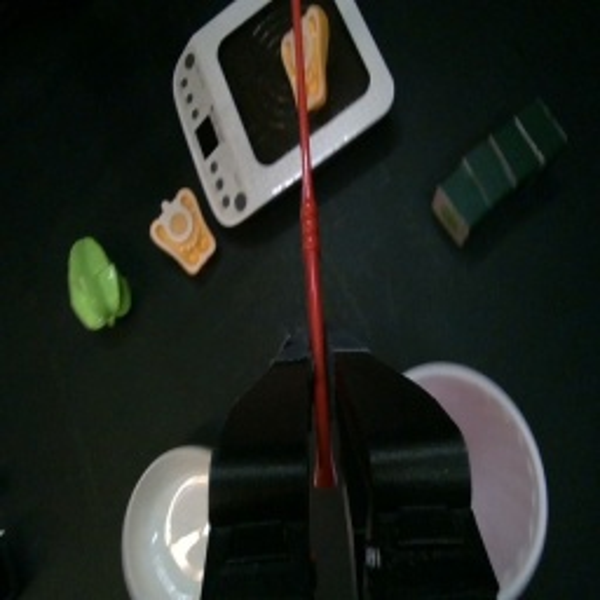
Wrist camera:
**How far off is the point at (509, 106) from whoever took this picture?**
Depth: 31.5 cm.

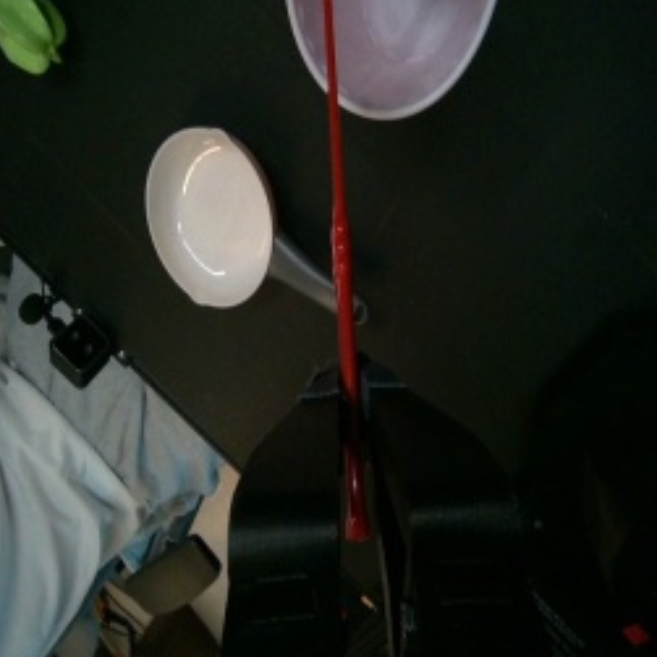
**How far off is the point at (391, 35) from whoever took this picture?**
Depth: 27.7 cm.

